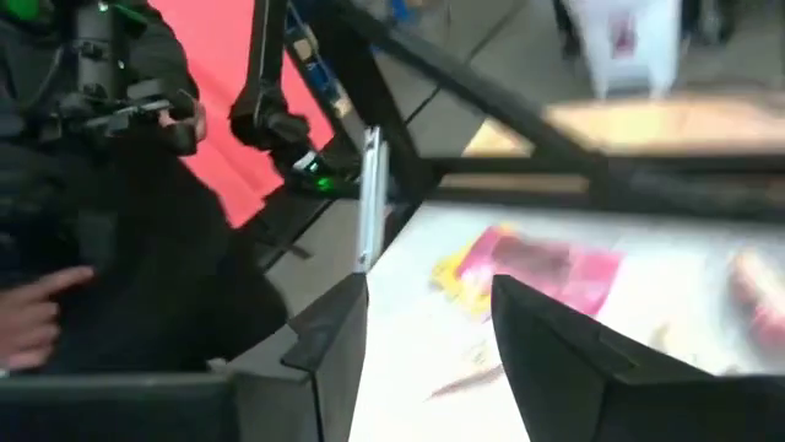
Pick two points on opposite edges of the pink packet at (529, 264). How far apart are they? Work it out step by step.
Actual size ≈ 11.9 cm
Edge pixels: (470, 249), (611, 286)
Size in the image = √((611 - 470)² + (286 - 249)²) = 146 px
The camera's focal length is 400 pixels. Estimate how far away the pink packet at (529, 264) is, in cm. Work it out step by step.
Distance from the camera = focal length · actual size / size in the image = 400 · 11.9 / 146 = 32.6 cm
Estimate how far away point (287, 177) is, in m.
0.61
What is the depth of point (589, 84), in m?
2.02
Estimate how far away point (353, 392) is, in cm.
9.2
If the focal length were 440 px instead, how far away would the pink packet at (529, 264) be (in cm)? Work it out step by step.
Distance from the camera = focal length · actual size / size in the image = 440 · 11.9 / 146 = 35.9 cm
